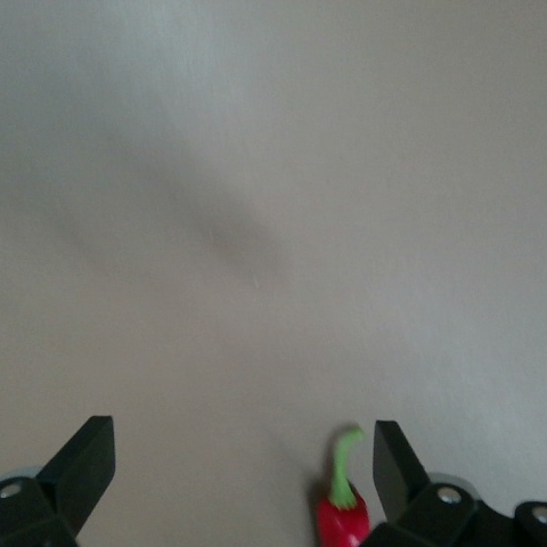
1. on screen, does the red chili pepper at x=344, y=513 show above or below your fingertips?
Below.
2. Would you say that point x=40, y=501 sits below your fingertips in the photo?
Yes.
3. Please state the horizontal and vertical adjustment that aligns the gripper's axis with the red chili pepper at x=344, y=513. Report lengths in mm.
58 millimetres right, 104 millimetres down.
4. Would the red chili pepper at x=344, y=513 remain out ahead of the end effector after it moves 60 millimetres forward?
Yes.
